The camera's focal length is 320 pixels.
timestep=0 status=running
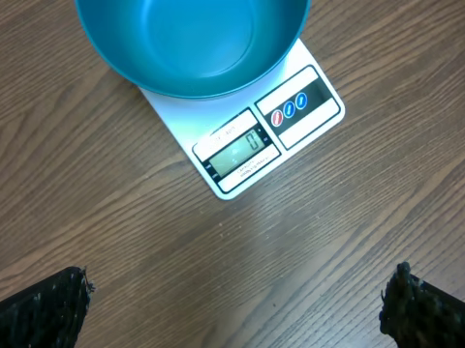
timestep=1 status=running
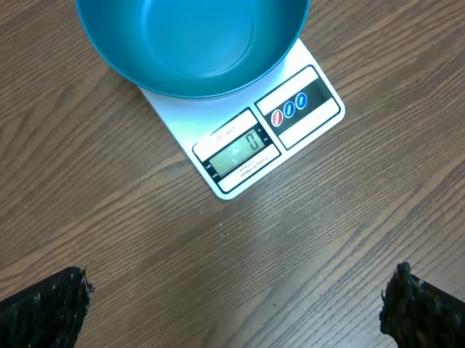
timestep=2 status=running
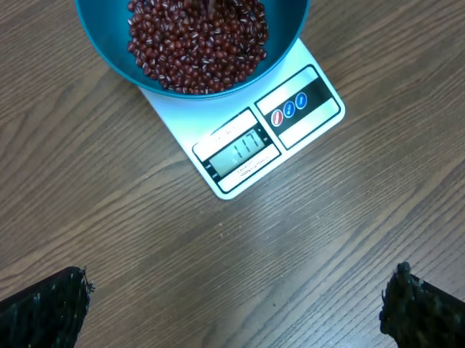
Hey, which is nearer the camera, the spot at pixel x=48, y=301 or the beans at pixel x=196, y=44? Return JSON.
{"result": "spot at pixel x=48, y=301"}
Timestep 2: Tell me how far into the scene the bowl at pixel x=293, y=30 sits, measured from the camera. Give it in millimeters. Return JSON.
{"result_mm": 237}
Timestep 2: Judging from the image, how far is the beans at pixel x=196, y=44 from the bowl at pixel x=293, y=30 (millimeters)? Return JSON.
{"result_mm": 83}
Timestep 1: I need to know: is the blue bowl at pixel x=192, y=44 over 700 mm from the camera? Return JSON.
{"result": false}
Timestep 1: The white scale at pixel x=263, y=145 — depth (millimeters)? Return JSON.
{"result_mm": 302}
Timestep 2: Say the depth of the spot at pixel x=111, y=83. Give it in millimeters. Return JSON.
{"result_mm": 323}
